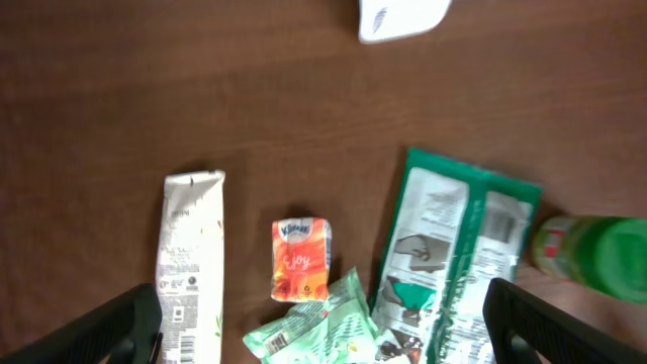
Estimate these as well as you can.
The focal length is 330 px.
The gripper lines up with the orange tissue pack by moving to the left.
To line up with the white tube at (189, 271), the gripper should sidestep left.
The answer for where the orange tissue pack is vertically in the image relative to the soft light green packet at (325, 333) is up.
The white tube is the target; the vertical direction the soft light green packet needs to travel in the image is up.
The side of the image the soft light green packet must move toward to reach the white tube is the left.
